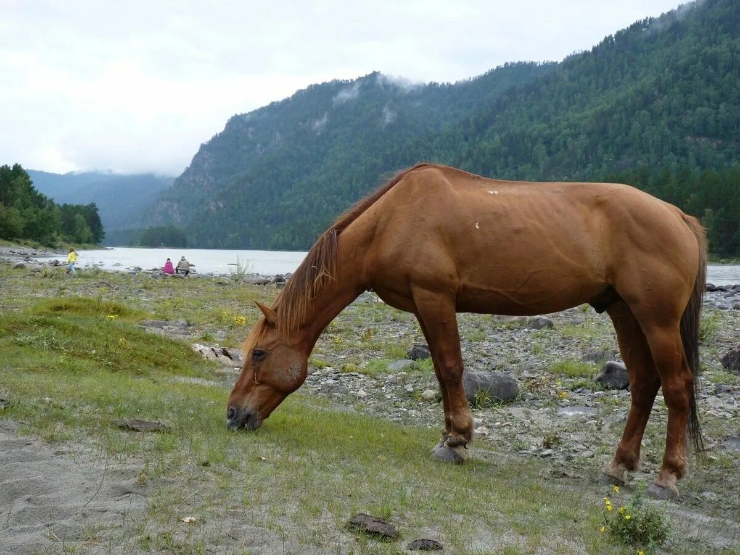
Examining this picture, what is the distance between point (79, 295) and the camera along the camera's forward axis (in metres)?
25.0

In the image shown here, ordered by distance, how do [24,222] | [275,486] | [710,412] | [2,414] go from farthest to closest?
[24,222] → [710,412] → [2,414] → [275,486]

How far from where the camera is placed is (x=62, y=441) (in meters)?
5.29

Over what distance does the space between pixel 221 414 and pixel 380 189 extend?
3.27 meters

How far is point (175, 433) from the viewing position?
6.02 meters

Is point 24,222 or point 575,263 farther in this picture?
point 24,222

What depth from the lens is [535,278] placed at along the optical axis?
6.50m

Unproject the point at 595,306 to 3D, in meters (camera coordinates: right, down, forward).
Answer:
(2.44, 0.31, 6.79)

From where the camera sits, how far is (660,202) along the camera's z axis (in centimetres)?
673

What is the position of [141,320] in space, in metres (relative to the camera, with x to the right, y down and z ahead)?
(-6.44, 1.23, 17.66)

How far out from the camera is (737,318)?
801 inches

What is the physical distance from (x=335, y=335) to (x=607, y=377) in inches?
337

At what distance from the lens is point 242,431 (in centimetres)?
668

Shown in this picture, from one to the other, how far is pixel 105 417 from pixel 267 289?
27.3m

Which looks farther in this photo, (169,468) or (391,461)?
(391,461)

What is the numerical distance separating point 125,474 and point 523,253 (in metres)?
4.25

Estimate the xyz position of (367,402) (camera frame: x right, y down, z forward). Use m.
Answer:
(-0.04, 2.16, 10.84)

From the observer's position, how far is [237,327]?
18.8 meters

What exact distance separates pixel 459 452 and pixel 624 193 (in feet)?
10.6

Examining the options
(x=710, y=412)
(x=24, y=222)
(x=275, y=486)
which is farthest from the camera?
(x=24, y=222)

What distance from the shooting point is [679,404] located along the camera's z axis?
624 centimetres

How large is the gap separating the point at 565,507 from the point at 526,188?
338 centimetres

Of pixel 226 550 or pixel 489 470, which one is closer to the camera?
pixel 226 550
